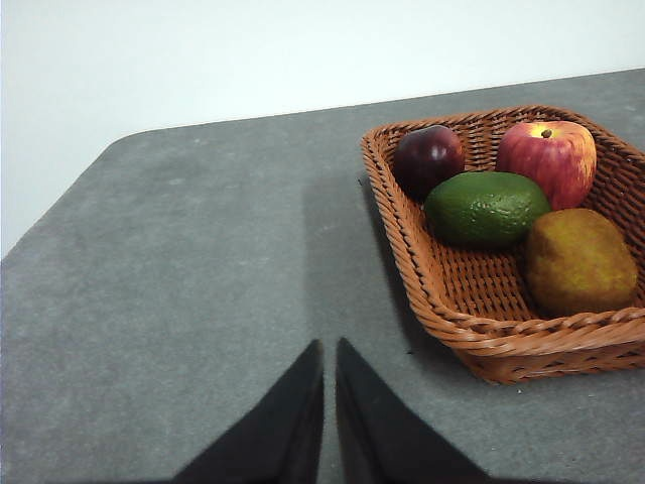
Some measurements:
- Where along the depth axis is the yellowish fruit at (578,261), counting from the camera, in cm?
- 25.9 cm
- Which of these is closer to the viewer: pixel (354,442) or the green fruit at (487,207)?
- pixel (354,442)
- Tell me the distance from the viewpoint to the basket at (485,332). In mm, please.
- 217 mm
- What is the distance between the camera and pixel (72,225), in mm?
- 462 mm
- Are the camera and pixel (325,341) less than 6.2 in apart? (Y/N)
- N
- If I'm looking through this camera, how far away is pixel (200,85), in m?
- 0.671 m
